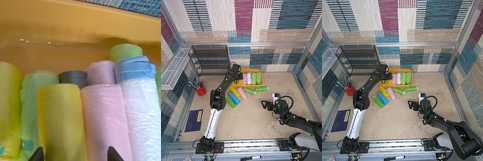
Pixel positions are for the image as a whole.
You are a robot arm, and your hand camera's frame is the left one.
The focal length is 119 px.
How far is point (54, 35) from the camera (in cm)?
17.9
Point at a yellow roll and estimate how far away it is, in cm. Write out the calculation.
Position in the image: (62, 124)
Endpoints: (39, 133), (84, 132)
Size in the image = √((84 − 39)² + (133 − 132)²) = 45 px
Actual size ≈ 3.9 cm
Depth = focal length × actual size / size in the image = 119 × 3.9 / 45 = 10.3 cm
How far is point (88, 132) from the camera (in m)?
0.11
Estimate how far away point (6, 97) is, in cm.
13.1
